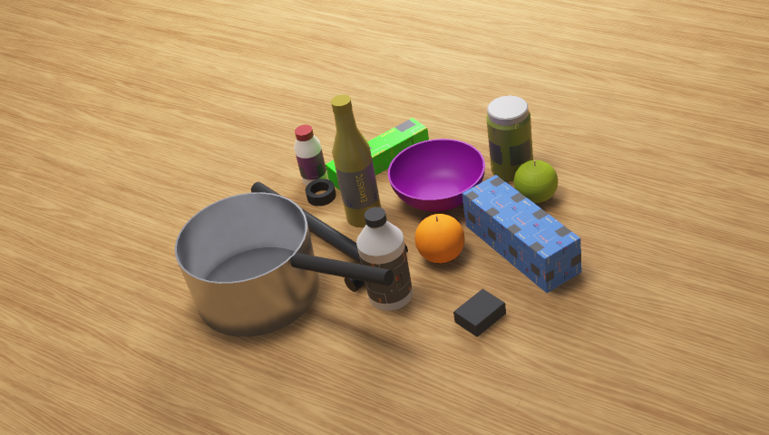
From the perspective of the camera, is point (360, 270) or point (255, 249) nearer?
point (360, 270)

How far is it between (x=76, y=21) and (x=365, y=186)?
1.082m

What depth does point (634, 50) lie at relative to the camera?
6.402ft

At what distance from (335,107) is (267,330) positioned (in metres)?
0.347

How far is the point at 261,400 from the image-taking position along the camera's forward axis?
143.0 centimetres

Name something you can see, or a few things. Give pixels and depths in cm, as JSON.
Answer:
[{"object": "bowl", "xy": [436, 173], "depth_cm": 174.1}]

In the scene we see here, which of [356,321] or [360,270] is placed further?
[356,321]

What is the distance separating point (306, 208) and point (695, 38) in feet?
2.692

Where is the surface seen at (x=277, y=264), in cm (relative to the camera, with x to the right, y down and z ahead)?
(-17.0, 7.4, 163.2)

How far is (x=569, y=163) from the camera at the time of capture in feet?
5.657

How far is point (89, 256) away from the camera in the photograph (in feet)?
5.638

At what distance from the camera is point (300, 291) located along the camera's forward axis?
1519 millimetres

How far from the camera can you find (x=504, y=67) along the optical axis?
197.0cm

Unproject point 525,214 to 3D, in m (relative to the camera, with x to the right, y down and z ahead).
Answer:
(0.211, -0.005, 1.537)

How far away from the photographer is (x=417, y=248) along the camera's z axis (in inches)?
61.78

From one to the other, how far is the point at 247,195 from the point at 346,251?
178 mm

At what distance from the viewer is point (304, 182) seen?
5.840 ft

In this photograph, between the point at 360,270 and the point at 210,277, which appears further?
the point at 210,277
